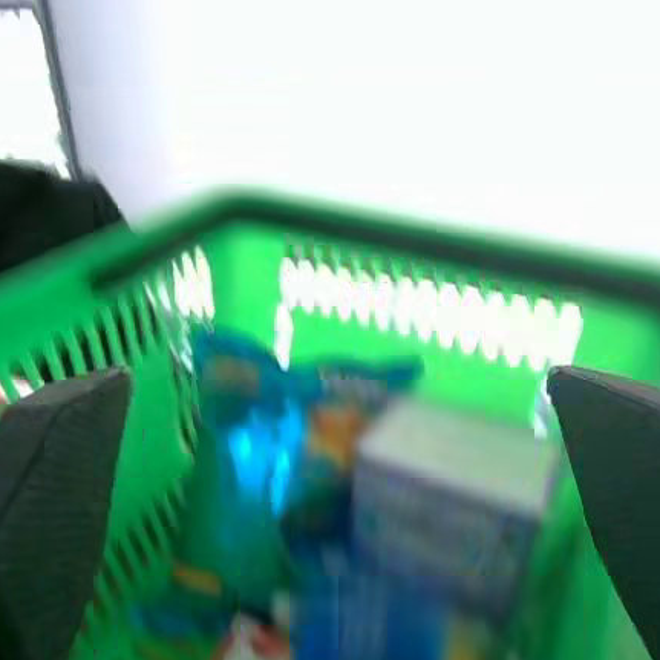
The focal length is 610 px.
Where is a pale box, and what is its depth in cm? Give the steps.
Pixel: (449, 501)
Endpoints: (354, 470), (537, 536)
Size in the image = √((537 − 354)² + (536 − 470)²) = 195 px
Actual size ≈ 7.4 cm
Depth = focal length × actual size / size in the image = 610 × 7.4 / 195 = 23.1 cm
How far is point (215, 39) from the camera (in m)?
0.792
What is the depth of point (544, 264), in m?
0.303
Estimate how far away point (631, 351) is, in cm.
28.1
